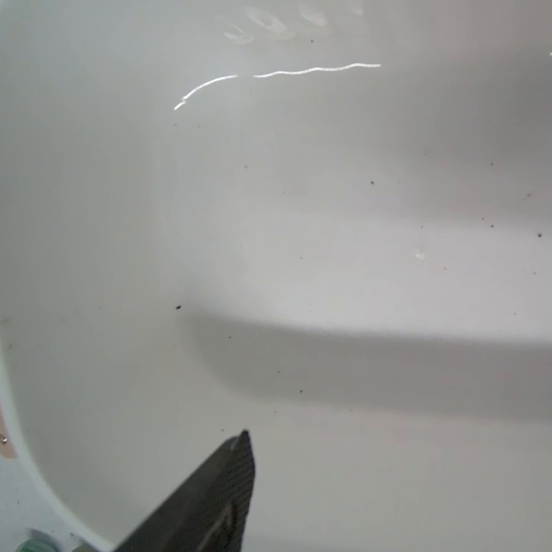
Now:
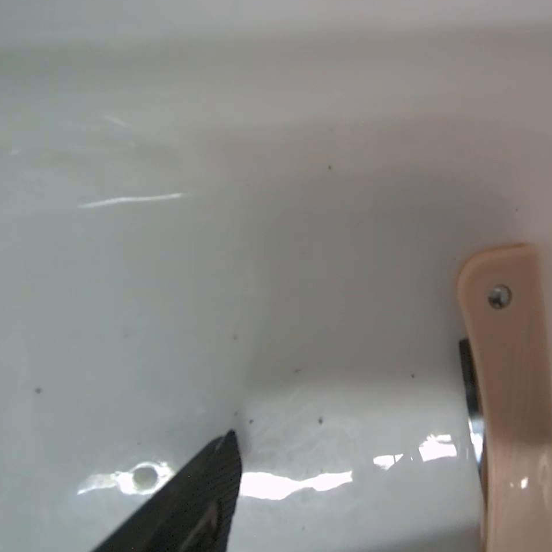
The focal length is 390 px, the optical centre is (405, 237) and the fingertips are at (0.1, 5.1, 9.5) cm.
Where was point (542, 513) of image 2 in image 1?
out of view
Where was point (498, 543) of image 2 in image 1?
out of view
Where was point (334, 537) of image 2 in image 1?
[533, 326]
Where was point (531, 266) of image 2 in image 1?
out of view
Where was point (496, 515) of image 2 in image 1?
out of view
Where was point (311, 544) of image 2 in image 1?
[516, 327]
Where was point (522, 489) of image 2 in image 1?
out of view
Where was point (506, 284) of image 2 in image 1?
out of view
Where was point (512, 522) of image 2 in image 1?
out of view
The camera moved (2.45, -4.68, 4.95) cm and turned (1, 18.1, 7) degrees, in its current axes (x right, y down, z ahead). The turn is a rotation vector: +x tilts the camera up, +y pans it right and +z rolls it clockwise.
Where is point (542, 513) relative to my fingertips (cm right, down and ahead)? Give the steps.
Same point in image 1: out of view, so can't triangulate
Estimated depth ~ 10.4 cm
Right of the camera ~ 3.7 cm
Down from the camera ~ 6.9 cm
From the fingertips = (right, down, depth) - fingertips = (3.7, 6.9, 10.4) - (0.1, 5.1, 9.5) = (3.6, 1.8, 0.9) cm
Between the fingers? no
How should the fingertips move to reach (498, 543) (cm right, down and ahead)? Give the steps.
Same point in image 1: out of view, so can't triangulate
Estimated depth ~ 10.3 cm
Right of the camera ~ 2.5 cm
Down from the camera ~ 7.6 cm
From the fingertips = (right, down, depth) - fingertips = (2.5, 7.6, 10.3) - (0.1, 5.1, 9.5) = (2.4, 2.5, 0.8) cm
Between the fingers? no
